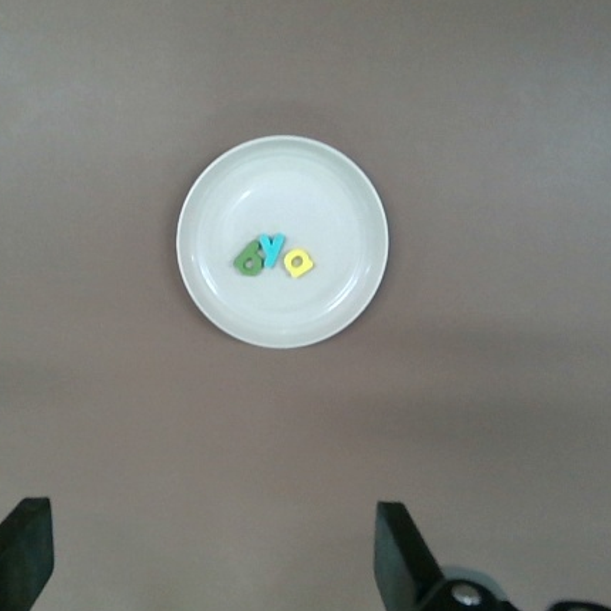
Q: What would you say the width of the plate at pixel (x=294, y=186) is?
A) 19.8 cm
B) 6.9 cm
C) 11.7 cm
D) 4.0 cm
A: A)
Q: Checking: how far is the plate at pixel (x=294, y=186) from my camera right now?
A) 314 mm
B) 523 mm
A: B)
